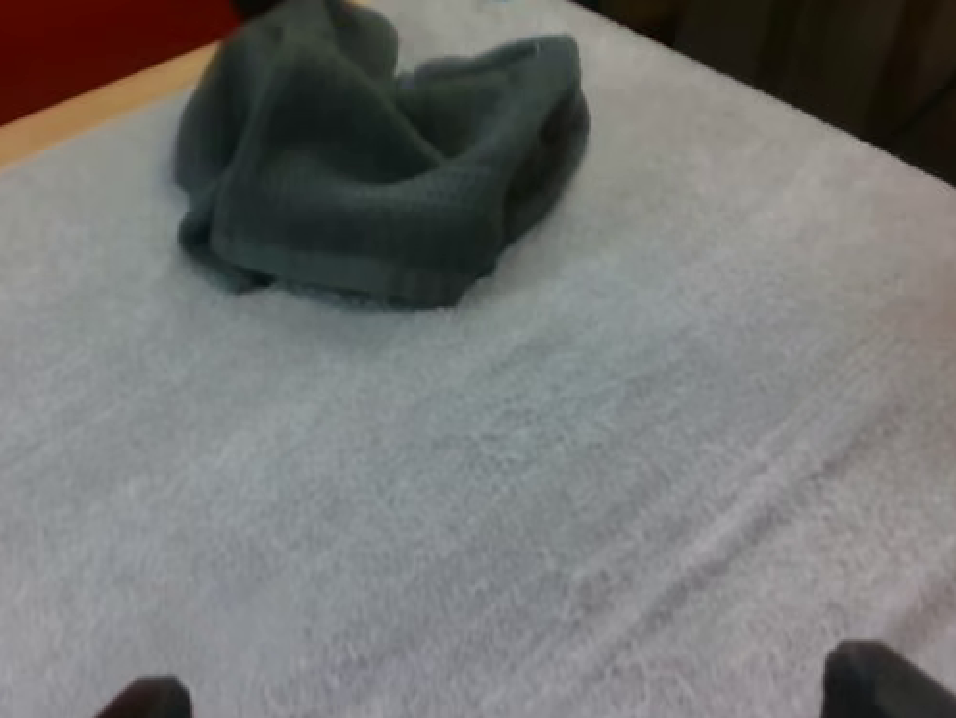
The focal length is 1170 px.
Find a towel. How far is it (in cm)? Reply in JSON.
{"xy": [376, 160], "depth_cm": 58.9}
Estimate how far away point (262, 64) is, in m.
0.614
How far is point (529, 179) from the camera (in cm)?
61.7
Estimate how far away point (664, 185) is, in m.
0.645
